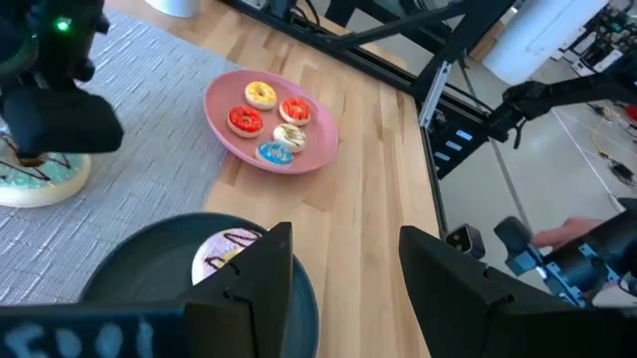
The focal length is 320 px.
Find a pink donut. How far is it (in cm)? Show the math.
Pixel: (229, 242)
Edges: (191, 271), (245, 228)
Size in pixels = √((245 - 191)² + (271 - 228)²) = 69 px
Physical size ≈ 6.5 cm
Depth = focal length × physical size / size in pixels = 320 × 6.5 / 69 = 30.1 cm
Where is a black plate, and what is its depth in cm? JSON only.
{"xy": [142, 272], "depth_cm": 28.1}
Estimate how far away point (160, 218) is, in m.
0.33
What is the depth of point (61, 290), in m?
0.26
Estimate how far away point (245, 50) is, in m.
0.58
